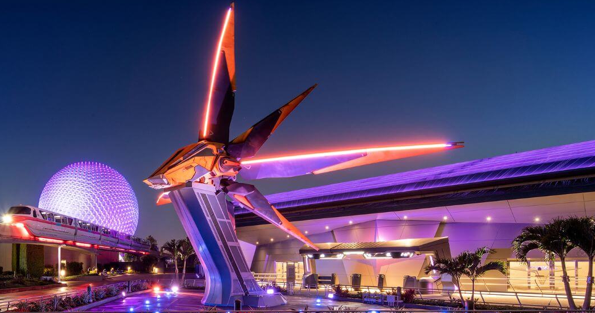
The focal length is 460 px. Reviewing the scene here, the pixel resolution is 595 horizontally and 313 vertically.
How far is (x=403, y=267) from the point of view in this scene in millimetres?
34724

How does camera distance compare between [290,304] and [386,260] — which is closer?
[290,304]

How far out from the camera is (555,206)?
27.7 m

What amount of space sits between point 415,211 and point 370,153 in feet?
40.6

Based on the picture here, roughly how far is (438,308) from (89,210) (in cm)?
5999

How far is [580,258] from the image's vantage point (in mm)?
29004

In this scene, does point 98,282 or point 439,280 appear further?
point 98,282

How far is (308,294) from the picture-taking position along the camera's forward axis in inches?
1325

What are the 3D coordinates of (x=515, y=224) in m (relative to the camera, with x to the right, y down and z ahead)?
(14.61, 4.54, 30.62)

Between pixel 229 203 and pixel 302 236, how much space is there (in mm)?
6645

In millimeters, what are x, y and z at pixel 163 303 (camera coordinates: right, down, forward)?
(-8174, 8964, 28378)

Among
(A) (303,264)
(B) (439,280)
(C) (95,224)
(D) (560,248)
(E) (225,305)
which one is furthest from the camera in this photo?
(C) (95,224)

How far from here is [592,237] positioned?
1839cm

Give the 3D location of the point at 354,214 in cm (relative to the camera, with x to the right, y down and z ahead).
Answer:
(464, 466, 3738)

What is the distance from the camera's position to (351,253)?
113ft

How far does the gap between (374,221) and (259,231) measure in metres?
13.6

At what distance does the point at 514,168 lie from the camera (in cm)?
2875

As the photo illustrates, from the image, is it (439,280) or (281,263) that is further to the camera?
(281,263)

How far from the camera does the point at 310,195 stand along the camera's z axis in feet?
145

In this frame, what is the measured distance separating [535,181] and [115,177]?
66189 mm

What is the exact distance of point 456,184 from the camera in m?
30.9

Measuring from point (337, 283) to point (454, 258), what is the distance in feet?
57.9

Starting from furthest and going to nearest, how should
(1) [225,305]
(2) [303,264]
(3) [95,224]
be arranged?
(3) [95,224]
(2) [303,264]
(1) [225,305]
